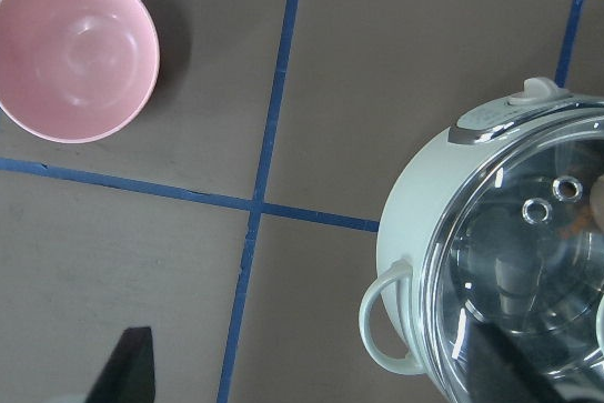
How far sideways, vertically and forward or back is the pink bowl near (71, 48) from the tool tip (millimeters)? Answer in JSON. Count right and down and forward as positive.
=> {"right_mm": -177, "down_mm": -116, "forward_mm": 287}
